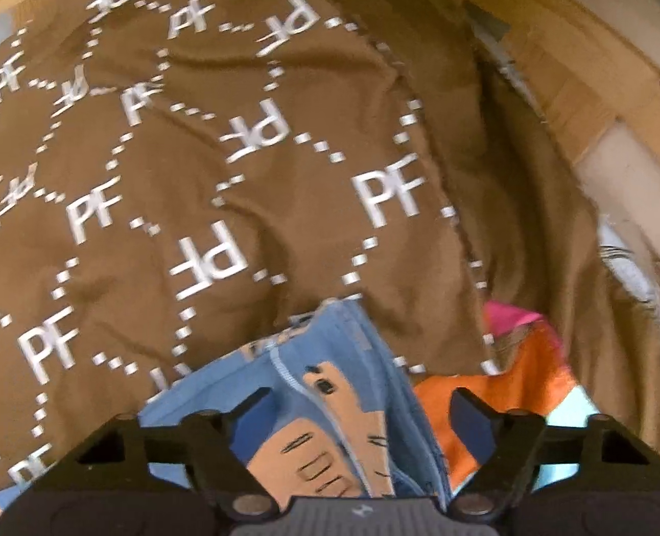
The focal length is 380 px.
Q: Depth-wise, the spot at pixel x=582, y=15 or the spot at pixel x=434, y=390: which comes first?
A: The spot at pixel x=434, y=390.
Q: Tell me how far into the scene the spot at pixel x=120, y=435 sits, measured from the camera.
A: Approximately 7.7 cm.
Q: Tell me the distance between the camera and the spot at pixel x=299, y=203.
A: Approximately 17.0 cm.
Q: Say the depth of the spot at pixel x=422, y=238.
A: Approximately 16.8 cm.
